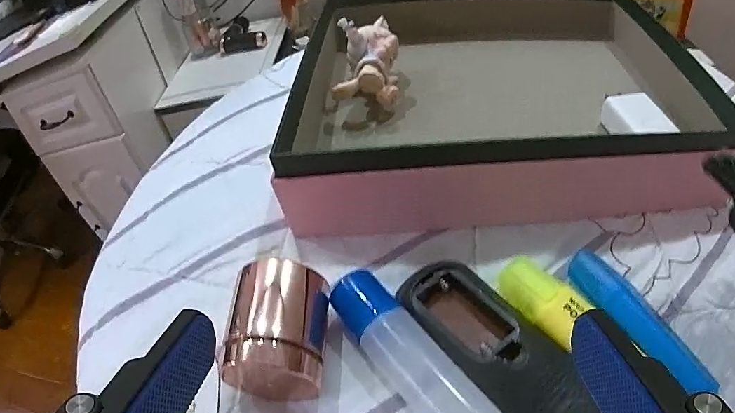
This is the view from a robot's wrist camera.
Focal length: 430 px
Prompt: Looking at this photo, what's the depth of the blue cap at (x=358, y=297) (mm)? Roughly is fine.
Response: 182 millimetres

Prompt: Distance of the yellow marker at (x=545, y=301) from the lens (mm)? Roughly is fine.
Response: 184 millimetres

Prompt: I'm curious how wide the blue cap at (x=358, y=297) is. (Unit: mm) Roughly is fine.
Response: 24 millimetres

